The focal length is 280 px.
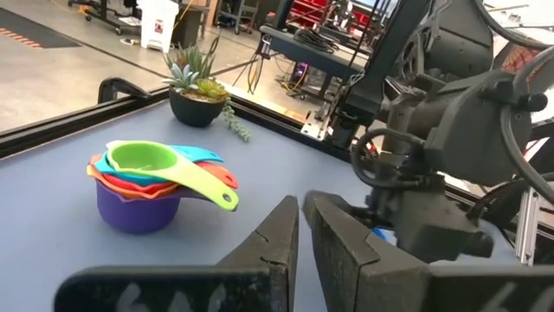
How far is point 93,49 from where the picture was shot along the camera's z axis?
3.16 m

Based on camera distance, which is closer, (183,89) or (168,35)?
(183,89)

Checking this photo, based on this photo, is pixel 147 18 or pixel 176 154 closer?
pixel 176 154

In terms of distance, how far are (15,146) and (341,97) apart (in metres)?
0.50

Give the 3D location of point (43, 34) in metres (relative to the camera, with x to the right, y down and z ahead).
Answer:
(-2.593, -1.370, 3.058)

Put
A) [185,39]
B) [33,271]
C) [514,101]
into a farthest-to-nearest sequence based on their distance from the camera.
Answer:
[185,39], [33,271], [514,101]

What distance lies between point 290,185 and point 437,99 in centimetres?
26.9

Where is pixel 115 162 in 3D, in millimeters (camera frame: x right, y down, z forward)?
(-149, 3, 254)

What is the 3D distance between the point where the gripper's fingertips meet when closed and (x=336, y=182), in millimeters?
408

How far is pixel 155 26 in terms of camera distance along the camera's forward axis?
11.925ft

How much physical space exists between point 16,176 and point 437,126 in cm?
40.6

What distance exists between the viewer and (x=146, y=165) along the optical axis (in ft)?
0.93

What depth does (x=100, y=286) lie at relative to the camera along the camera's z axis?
0.115 feet

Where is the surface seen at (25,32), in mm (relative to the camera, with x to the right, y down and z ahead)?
(-2689, -1337, 2949)

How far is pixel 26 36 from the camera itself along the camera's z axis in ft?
9.42

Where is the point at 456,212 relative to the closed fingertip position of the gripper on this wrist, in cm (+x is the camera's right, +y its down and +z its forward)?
(13.5, 2.5, 11.8)

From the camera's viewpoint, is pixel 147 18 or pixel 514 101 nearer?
pixel 514 101

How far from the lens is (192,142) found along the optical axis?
46.3 centimetres

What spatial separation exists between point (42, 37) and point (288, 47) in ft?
11.06

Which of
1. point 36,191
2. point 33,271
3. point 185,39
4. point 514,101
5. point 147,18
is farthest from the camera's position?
point 185,39

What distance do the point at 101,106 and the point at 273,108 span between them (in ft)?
1.18

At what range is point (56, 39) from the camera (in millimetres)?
3056

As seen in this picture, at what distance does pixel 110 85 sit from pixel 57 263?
1.168 feet

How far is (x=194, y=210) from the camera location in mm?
337

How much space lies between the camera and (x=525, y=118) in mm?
197

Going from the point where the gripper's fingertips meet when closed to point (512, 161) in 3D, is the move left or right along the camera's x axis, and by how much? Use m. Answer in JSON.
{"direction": "right", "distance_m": 0.147}

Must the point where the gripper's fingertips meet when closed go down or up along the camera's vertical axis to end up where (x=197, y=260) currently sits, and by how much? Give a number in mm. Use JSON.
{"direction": "down", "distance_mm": 82}
